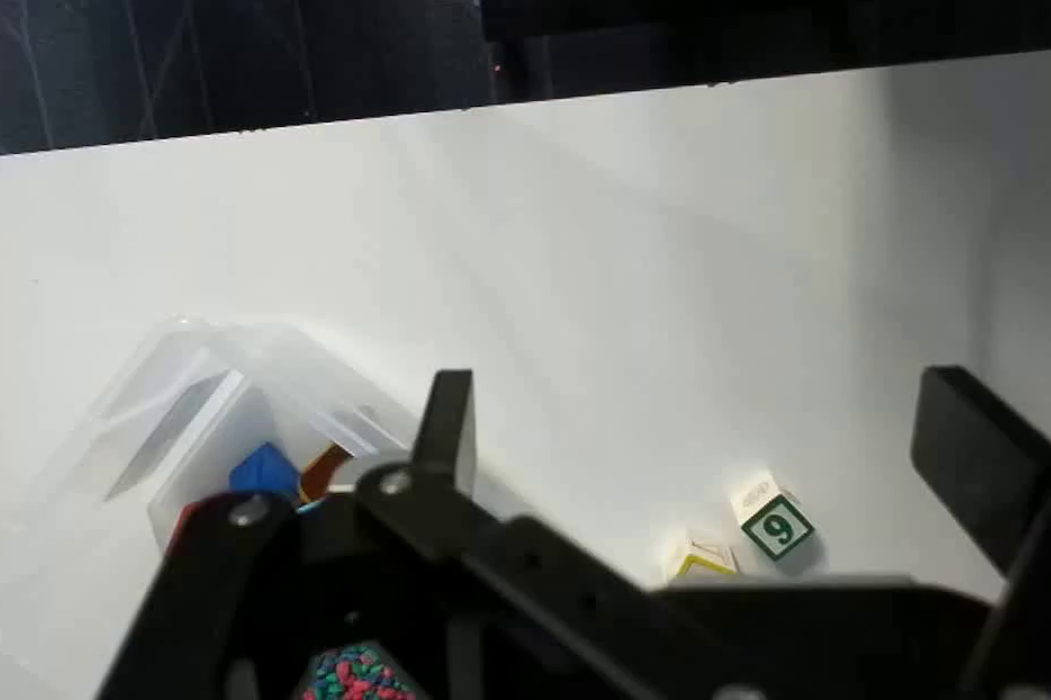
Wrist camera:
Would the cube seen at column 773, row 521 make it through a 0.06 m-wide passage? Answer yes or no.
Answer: Yes.
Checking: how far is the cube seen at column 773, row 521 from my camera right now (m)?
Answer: 0.452
